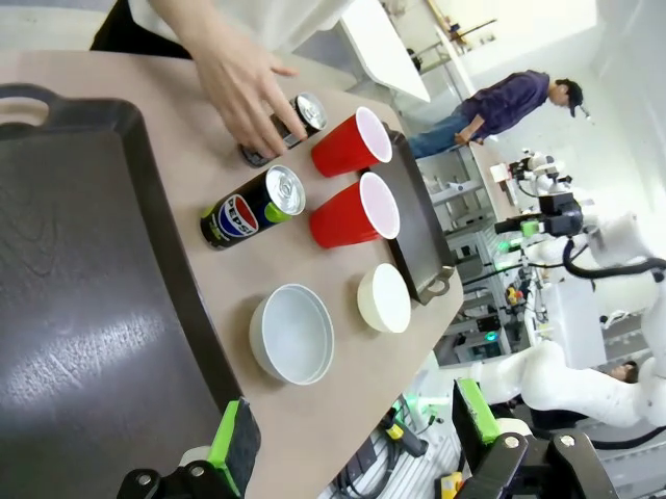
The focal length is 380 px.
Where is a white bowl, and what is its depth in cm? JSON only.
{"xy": [289, 326], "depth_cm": 45.1}
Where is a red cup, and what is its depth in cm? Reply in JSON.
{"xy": [359, 142], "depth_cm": 56.2}
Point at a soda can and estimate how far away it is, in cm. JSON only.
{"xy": [272, 198], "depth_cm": 33.7}
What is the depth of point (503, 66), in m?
3.33
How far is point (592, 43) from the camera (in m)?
2.98
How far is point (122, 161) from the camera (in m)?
0.34
